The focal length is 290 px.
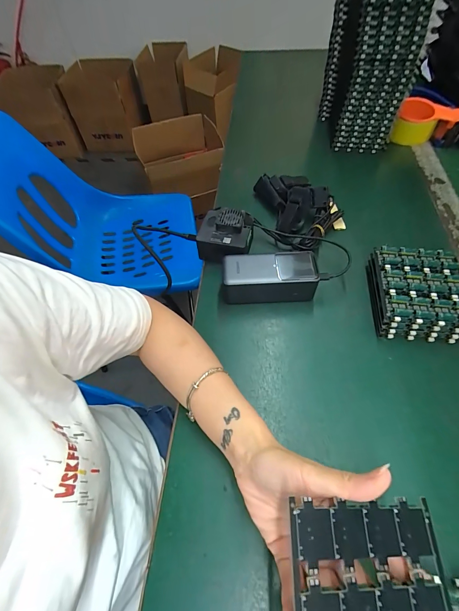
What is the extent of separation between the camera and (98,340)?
288 mm

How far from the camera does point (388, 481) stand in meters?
0.192

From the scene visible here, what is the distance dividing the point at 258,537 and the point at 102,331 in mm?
247

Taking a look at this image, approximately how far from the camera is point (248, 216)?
0.471 metres

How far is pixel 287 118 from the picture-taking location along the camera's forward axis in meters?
0.949

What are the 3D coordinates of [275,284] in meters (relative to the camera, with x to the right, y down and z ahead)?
(0.061, -0.028, 0.389)

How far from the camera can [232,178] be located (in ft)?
4.297

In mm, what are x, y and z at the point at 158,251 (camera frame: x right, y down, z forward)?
(-227, -173, 931)

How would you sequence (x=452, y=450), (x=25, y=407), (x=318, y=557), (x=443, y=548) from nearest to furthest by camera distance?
(x=318, y=557), (x=25, y=407), (x=443, y=548), (x=452, y=450)

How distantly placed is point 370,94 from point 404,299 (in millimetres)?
412

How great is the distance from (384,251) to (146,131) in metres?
1.431

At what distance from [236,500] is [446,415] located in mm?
257

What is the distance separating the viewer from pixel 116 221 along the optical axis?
980 mm

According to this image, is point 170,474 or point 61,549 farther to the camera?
point 170,474

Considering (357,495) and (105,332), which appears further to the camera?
(105,332)

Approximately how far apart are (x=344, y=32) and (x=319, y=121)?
6.63 inches

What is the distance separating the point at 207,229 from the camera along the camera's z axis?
0.450 metres

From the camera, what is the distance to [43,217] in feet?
2.740

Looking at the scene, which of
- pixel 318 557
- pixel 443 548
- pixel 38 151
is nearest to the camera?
pixel 318 557

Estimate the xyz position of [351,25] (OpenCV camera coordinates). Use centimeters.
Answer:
(22.5, -51.8, 54.1)

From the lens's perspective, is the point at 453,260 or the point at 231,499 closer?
the point at 231,499

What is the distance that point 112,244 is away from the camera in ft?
3.188

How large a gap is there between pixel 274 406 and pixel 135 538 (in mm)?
234
